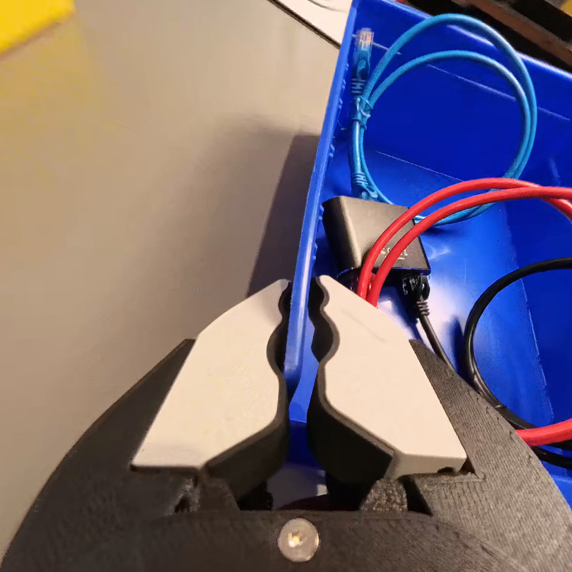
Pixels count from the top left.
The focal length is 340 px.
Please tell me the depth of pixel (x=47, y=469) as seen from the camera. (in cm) 15.0 cm
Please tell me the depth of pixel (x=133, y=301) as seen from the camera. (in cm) 19.9 cm
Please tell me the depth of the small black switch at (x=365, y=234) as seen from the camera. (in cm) 21.0 cm
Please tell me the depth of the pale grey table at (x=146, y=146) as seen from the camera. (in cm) 26.5 cm
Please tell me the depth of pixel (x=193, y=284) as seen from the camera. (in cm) 21.2 cm
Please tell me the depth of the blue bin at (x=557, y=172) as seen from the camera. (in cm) 27.1 cm
